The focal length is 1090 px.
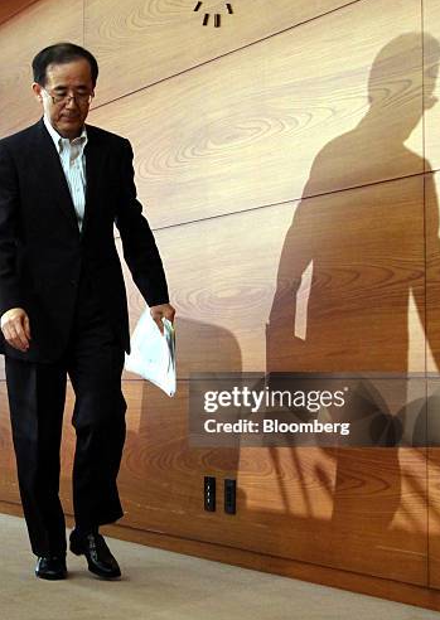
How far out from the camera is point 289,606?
2.47 meters

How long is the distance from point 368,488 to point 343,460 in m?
0.11

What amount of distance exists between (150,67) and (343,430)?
1.52 meters

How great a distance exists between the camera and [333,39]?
2860mm

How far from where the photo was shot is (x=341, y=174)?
2.80 m

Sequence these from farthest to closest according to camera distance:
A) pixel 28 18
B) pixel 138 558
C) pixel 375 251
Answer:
pixel 28 18
pixel 138 558
pixel 375 251

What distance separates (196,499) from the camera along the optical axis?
327 cm

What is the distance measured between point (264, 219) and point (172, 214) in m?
0.49

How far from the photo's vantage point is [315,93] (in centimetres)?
291

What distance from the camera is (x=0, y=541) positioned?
11.5ft

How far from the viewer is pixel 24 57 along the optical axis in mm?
4479

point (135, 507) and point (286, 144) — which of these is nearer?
point (286, 144)

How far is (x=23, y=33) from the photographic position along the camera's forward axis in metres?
4.50

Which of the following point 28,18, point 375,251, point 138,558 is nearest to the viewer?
point 375,251

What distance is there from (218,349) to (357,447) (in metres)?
0.66

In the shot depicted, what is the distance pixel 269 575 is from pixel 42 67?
1.45m

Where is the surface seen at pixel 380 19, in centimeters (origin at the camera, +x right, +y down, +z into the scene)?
(40, -73, 271)

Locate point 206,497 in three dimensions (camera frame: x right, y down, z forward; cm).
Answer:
(-4, 55, 322)

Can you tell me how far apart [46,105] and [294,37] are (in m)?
0.71

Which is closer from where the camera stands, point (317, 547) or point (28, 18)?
point (317, 547)

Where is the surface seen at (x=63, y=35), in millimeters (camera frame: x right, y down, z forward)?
(-600, -1051, 4172)

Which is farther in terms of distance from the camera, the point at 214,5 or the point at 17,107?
the point at 17,107

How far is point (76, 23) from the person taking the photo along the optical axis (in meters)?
4.08
